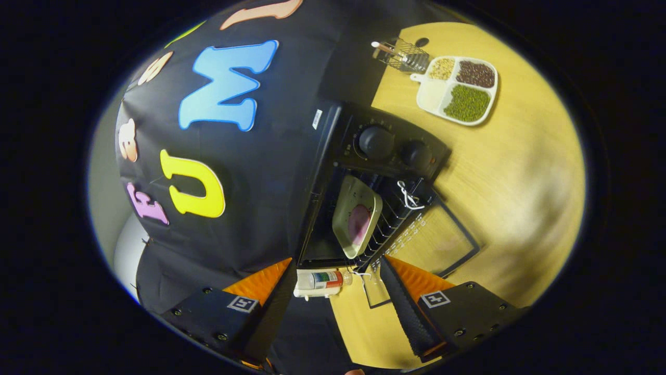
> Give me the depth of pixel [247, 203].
About 584 mm.
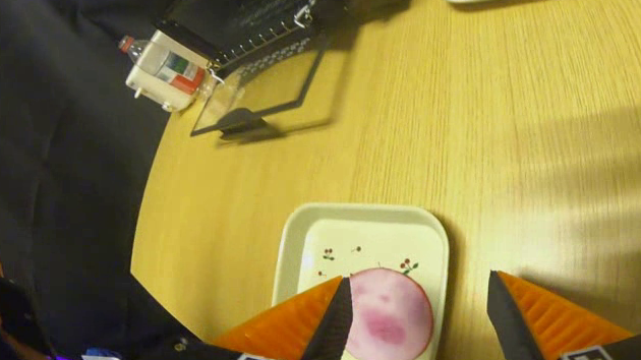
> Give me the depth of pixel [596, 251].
About 124 mm.
